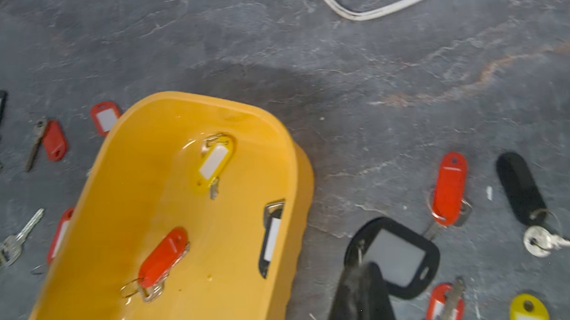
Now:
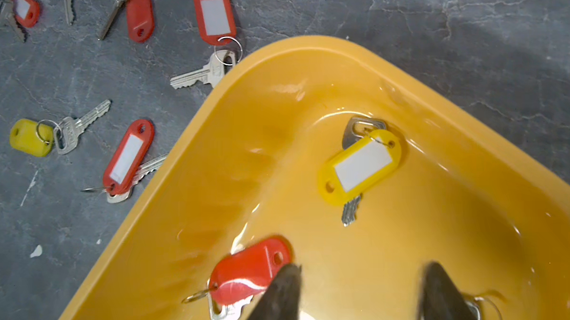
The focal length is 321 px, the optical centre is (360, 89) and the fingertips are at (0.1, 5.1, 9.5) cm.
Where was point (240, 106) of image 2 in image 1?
[126, 148]
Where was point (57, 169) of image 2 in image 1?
[6, 278]
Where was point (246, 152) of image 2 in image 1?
[140, 182]
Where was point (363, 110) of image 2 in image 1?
[208, 131]
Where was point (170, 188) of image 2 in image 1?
[88, 216]
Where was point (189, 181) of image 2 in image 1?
[102, 209]
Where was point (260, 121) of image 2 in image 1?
[142, 158]
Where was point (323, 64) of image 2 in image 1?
[173, 109]
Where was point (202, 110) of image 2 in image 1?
[99, 155]
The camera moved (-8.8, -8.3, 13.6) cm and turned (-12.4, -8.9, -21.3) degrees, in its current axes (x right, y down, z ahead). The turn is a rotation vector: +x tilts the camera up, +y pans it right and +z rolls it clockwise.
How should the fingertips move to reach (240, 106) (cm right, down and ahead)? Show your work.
In image 1: (126, 148)
Lens distortion: small
Without the rotation = (126, 148) rotated by (12.4, 8.9, 21.3) degrees = (200, 4)
Parallax in y = 4 - 106 = -102 px
Pixels from centre = 4 - 89 = -85 px
Depth = (focal length * move down - pixels from centre * move ahead) / parallax = (321 * (-8.3) - (-85) * 13.6) / (-102) = (-2664.3 - (-1156)) / (-102) = -1508.3 / (-102) = 14.8 cm
Right of the camera = (x - centre x) * depth / focal length = (240 - 360) * 14.8 / 321 = -5.5 cm
Down from the camera = (y - centre y) * depth / focal length = (106 - 89) * 14.8 / 321 = 0.8 cm
From the fingertips = (right, down, depth) - fingertips = (-5.5, 0.8, 14.8) - (0.1, 5.1, 9.5) = (-5.6, -4.3, 5.3) cm
Would the fingertips close on that exact spot? no
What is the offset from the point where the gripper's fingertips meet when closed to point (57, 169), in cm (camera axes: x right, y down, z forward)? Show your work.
In image 1: (6, 278)
Lens distortion: small, but non-square pixels can throw off triangulation
Depth ≈ 23.3 cm
Right of the camera ≈ -22.1 cm
Down from the camera ≈ 5.5 cm
From the fingertips = (right, down, depth) - fingertips = (-22.1, 5.5, 23.3) - (0.1, 5.1, 9.5) = (-22.2, 0.4, 13.8) cm
Would the fingertips close on that exact spot? no
